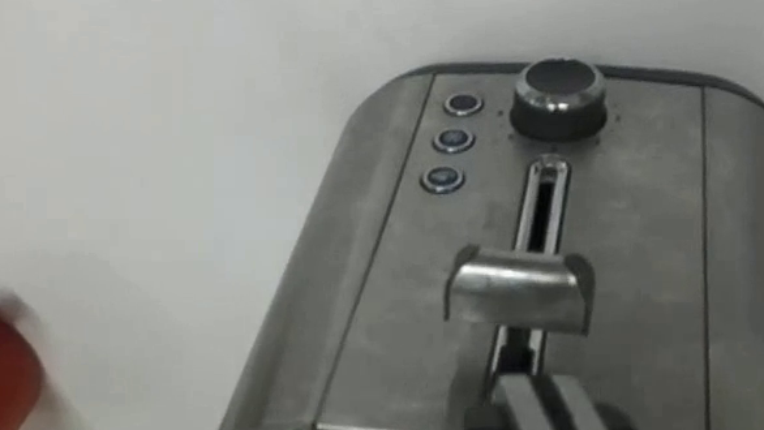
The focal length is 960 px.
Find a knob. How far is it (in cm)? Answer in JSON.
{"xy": [558, 99], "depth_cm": 27.9}
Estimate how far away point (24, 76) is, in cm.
38.6
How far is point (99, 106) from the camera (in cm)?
38.5
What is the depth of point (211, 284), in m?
0.433
